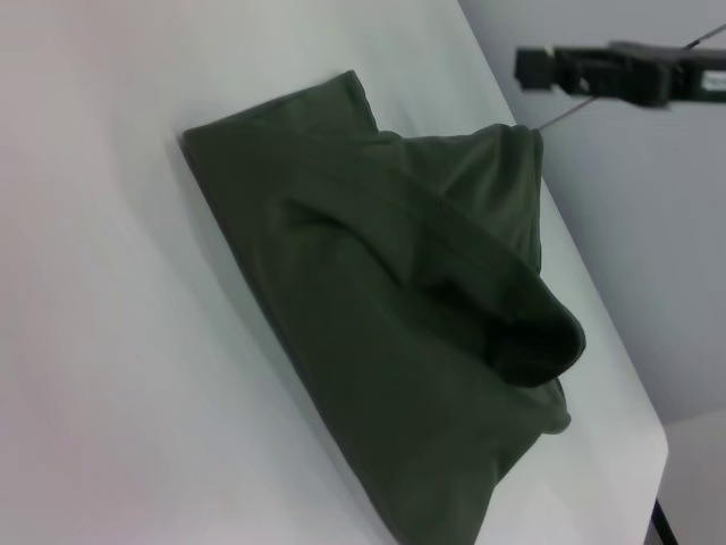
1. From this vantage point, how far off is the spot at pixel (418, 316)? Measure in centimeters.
Approximately 41.2 cm.
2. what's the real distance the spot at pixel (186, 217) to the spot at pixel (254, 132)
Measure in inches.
Around 2.5 in, point to point.
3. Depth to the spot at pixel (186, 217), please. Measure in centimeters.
The camera is 30.8 cm from the spot at pixel (186, 217).
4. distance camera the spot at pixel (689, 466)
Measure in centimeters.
87.7 cm.
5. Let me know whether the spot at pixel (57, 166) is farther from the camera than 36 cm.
Nope
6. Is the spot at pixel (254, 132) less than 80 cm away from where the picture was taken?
Yep
